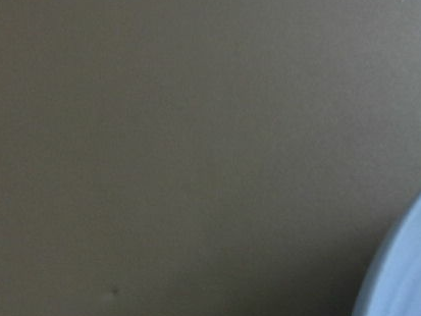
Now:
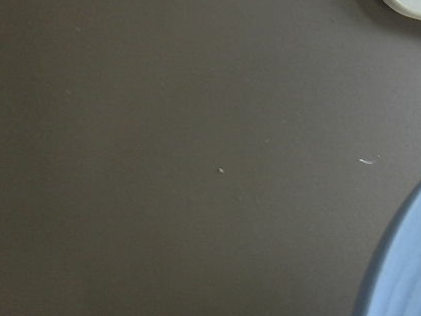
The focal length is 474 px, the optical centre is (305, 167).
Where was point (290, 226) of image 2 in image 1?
out of view
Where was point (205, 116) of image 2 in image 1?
out of view
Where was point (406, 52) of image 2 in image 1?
out of view
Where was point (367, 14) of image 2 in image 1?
out of view
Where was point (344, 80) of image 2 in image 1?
out of view
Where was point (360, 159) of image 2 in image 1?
out of view
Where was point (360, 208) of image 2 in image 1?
out of view
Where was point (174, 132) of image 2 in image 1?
out of view
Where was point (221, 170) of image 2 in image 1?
out of view
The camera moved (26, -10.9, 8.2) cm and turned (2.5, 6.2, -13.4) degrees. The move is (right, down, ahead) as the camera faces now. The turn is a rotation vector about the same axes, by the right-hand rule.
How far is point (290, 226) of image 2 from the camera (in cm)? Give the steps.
Same point in image 1: out of view, so can't triangulate
Depth ≈ 26.1 cm
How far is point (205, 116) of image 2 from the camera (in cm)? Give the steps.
Same point in image 1: out of view, so can't triangulate
Depth ≈ 24.5 cm
